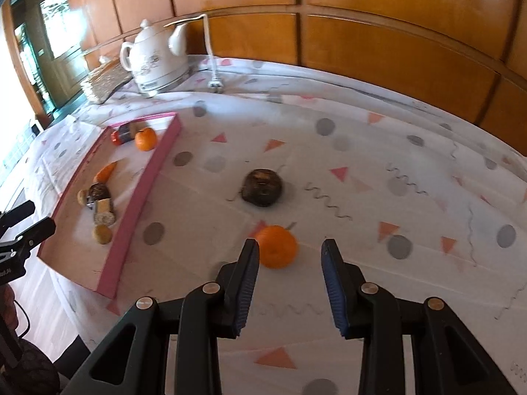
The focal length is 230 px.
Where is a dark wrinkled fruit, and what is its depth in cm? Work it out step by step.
Position in the image: (262, 184)
Edge pixels: (243, 181), (281, 193)
Apparent size = sqrt((281 - 243)^2 + (193 - 181)^2) = 40 px
Actual size: about 4.5 cm
Depth = focal length * actual size / apparent size = 230 * 4.5 / 40 = 25.9 cm
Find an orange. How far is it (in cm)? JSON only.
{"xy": [279, 247], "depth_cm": 19.8}
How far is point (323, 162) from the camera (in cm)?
30.5
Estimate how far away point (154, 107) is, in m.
0.386
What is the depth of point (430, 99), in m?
0.352
